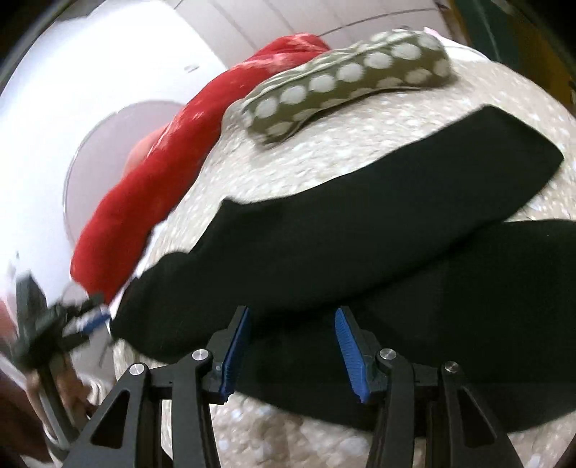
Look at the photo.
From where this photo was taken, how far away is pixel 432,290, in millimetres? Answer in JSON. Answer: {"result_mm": 102}
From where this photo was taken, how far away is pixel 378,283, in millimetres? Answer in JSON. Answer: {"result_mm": 120}
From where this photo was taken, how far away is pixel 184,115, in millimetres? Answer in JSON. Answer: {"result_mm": 502}
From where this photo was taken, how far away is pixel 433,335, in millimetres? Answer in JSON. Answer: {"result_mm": 90}
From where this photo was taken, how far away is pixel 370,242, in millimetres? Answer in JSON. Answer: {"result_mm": 130}
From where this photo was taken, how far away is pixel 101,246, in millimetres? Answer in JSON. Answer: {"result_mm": 391}
